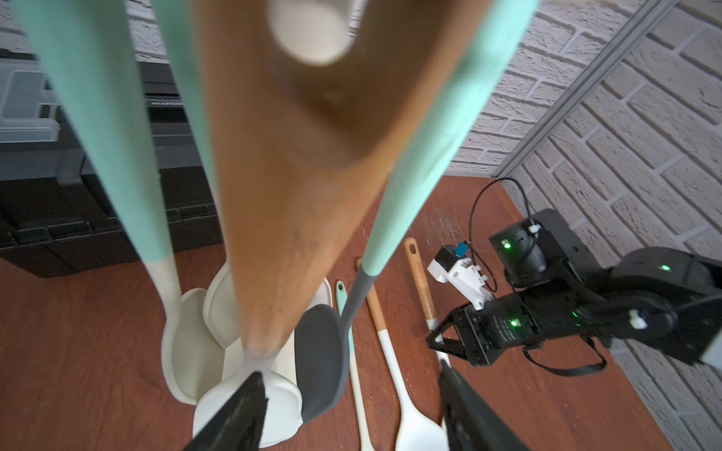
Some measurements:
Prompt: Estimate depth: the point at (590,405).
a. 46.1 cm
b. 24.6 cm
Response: a

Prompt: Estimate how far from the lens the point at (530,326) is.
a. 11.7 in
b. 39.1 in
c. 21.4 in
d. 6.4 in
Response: a

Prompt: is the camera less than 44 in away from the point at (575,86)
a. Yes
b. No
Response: a

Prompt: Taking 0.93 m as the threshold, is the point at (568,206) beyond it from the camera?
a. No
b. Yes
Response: a

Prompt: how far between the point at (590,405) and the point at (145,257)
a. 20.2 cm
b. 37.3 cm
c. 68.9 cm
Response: c

